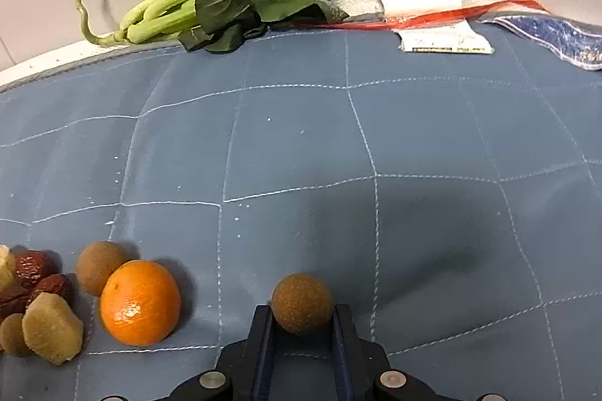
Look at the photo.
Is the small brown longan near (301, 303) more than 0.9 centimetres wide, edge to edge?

Yes.

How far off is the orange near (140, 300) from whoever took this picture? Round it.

11 centimetres.

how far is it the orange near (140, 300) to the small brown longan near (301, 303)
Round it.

6 centimetres.

